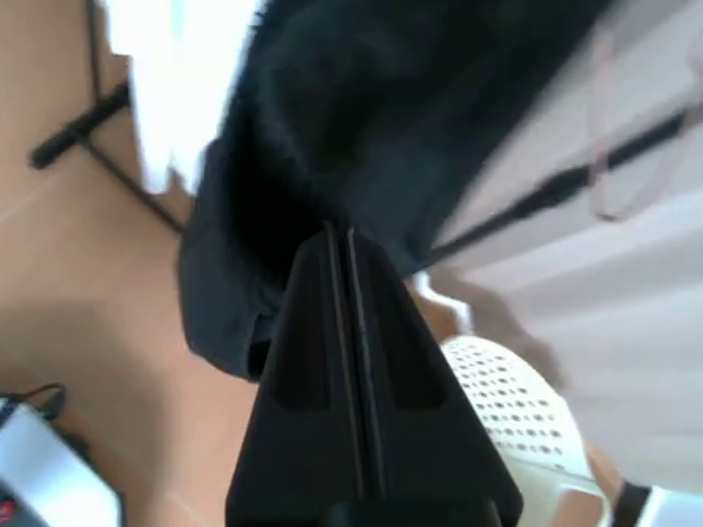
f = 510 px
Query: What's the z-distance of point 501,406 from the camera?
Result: 125.0 centimetres.
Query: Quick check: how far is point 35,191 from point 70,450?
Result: 63.9 centimetres.
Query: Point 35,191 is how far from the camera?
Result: 112.6 centimetres.
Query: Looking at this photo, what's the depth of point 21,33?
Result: 121.6 centimetres.
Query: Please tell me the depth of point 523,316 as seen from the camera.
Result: 126.0 centimetres.
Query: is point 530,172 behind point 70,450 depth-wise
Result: Yes.
